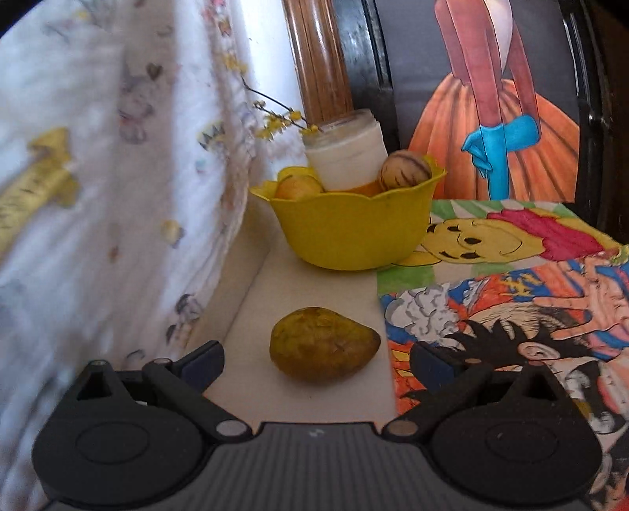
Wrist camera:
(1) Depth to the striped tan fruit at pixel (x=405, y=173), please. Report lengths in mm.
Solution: 235 millimetres
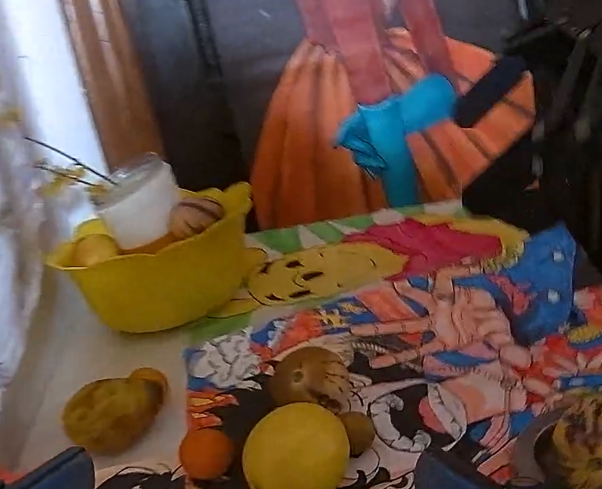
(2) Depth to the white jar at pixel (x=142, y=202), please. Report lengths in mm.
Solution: 437 millimetres
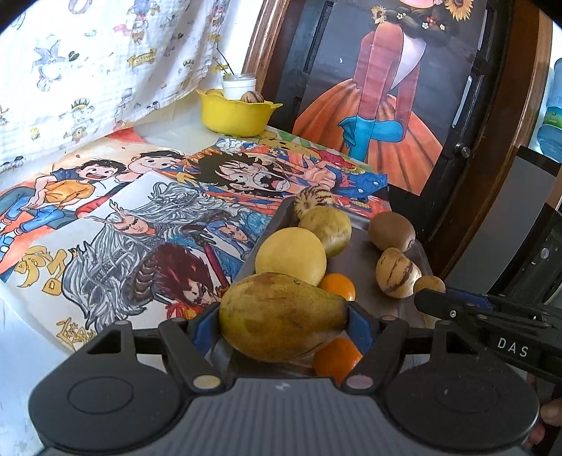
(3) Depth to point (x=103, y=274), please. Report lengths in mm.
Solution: 160 millimetres
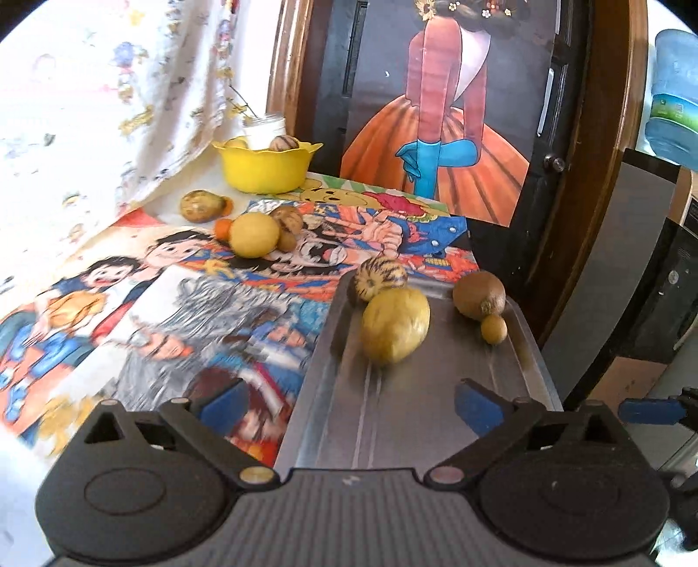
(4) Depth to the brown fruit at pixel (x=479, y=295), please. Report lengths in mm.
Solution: 300 millimetres
